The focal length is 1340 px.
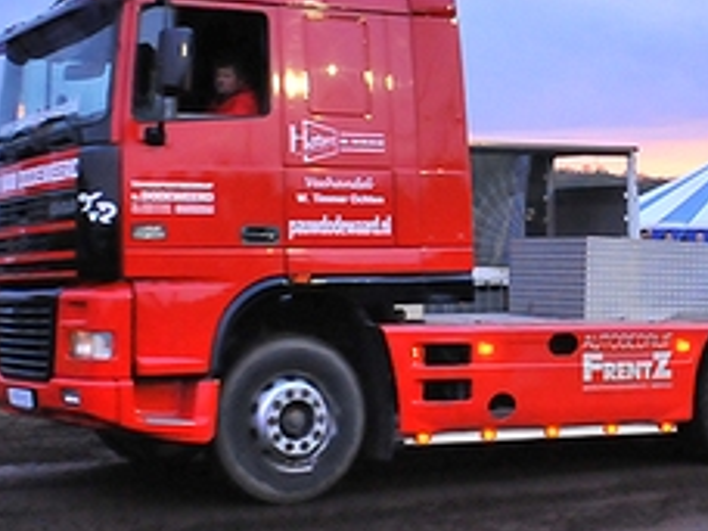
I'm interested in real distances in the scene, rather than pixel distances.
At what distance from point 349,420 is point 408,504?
2.03ft

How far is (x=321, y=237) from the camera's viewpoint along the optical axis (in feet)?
25.5

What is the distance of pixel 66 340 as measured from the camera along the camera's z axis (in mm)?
7611

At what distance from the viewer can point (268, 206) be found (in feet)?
25.1

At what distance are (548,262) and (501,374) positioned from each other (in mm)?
1126

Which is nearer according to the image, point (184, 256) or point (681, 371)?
point (184, 256)

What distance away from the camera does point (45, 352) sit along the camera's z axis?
7.83 m

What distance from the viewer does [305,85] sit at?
25.4 ft

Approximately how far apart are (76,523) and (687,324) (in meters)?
4.17

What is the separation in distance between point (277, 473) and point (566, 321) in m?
2.19

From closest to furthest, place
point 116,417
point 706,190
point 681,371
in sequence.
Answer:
point 116,417, point 681,371, point 706,190

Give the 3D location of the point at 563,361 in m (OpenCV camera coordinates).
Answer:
(1.34, 0.61, 8.54)

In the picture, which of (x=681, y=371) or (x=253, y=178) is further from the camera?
(x=681, y=371)

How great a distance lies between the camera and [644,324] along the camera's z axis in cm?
885

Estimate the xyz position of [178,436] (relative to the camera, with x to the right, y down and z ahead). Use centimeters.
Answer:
(-95, 93, 747)

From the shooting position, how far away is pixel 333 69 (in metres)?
7.80

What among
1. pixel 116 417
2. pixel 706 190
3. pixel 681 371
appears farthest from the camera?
pixel 706 190

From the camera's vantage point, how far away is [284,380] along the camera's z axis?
25.6 feet

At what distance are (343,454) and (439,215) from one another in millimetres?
1528

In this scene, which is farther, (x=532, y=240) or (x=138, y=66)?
(x=532, y=240)

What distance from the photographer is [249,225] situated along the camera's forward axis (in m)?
7.59

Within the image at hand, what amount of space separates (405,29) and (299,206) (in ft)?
4.23

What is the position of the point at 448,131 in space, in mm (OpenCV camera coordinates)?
(577, -810, 8109)
